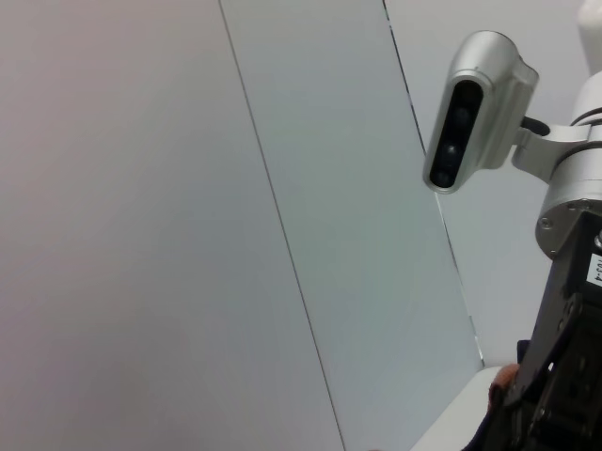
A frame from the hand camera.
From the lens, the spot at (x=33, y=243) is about 41.9 cm away.
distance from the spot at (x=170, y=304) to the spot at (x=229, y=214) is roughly 11.8 cm
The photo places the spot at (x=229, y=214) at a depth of 57.8 cm.
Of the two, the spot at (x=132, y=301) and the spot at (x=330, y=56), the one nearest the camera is the spot at (x=132, y=301).
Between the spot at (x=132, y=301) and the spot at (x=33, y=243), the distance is 9.3 cm.
